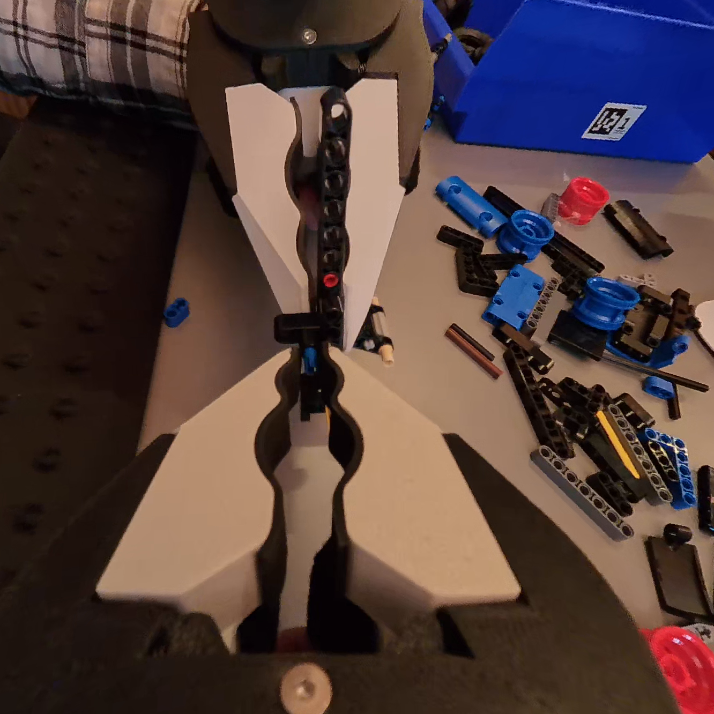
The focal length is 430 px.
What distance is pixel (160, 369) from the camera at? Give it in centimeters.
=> 20.2 cm
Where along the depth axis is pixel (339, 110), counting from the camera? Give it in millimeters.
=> 153 mm
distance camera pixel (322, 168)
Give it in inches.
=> 5.8 in
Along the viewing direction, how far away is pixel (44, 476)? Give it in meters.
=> 0.143 m
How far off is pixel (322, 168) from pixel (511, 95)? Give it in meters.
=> 0.289 m
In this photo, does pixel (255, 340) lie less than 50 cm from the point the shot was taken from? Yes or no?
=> yes
